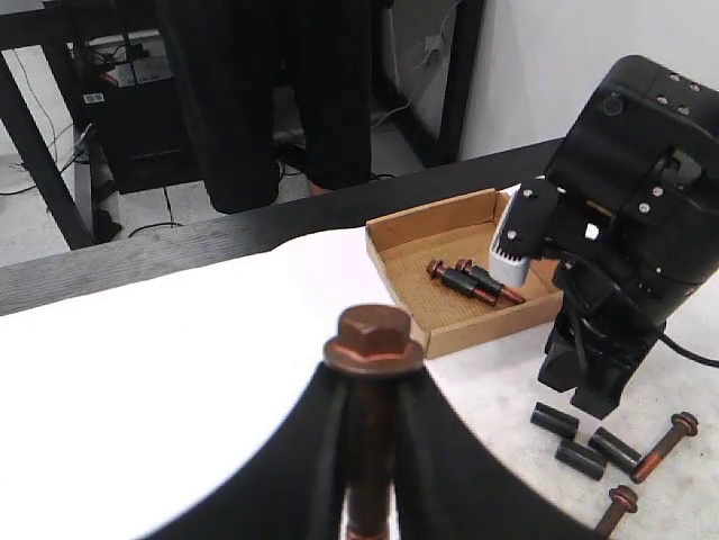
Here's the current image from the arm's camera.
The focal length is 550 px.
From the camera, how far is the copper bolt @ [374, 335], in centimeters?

10.1

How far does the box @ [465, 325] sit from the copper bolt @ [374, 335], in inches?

15.0

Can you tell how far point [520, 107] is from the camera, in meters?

1.369

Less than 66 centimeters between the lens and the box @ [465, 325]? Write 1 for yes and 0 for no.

1

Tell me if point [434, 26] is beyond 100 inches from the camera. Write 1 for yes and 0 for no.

0

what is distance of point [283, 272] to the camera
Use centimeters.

56.5

